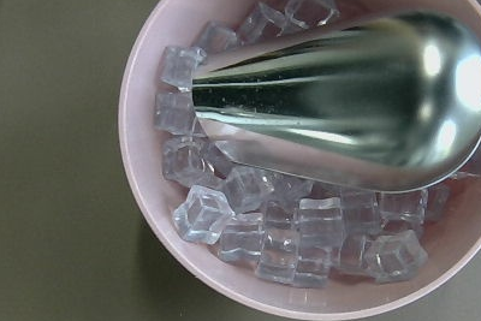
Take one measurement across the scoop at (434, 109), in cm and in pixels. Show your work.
Physical size: about 8.0 cm
Opposite edges: (416, 11), (447, 175)
Apparent size = sqrt((447 - 416)^2 + (175 - 11)^2) = 167 px
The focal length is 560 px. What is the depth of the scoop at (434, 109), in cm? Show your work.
Distance from the camera = focal length * physical size / apparent size = 560 * 8.0 / 167 = 26.8 cm
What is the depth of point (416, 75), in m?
0.257
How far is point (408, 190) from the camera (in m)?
0.283
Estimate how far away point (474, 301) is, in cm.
36.2
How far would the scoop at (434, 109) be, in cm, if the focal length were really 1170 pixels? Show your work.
Distance from the camera = focal length * physical size / apparent size = 1170 * 8.0 / 167 = 56.0 cm
